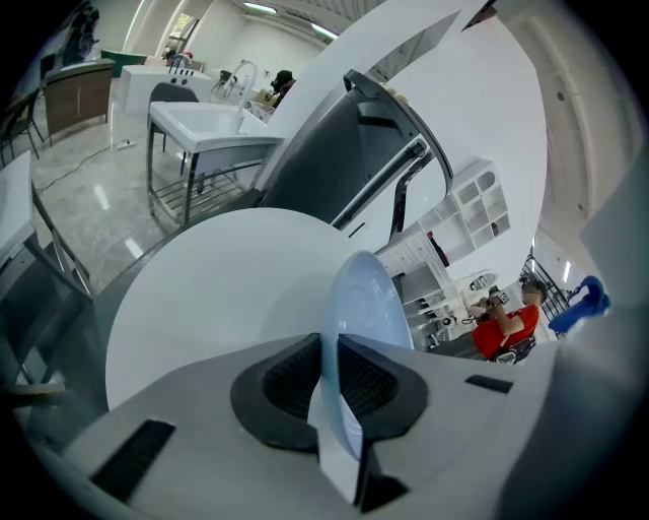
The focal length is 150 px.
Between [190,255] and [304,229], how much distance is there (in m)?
0.17

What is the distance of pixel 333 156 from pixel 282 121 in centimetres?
66.9

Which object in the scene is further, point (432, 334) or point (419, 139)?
point (432, 334)

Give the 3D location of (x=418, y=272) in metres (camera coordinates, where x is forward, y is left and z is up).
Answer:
(2.210, -1.477, -0.201)

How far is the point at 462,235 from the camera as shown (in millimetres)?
1705

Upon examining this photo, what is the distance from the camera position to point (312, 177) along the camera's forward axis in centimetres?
60.8

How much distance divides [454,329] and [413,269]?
1404 millimetres

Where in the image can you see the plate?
[364,302]

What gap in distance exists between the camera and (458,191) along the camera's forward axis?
130.9 centimetres

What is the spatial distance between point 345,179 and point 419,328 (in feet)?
8.45

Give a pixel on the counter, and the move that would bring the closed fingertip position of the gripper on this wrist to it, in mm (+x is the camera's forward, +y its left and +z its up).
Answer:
(208, 296), offset (15, 120, 19)

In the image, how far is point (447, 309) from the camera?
7.482 ft

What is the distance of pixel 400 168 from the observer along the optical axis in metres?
0.52

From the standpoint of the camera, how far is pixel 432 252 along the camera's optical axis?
4.866 ft

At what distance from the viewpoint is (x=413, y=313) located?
2.25 meters

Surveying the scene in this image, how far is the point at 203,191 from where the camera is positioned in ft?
2.95

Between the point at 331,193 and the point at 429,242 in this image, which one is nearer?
the point at 331,193

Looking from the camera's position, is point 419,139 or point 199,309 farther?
point 419,139

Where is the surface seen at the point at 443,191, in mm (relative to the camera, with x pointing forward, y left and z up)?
(567, -544, 316)
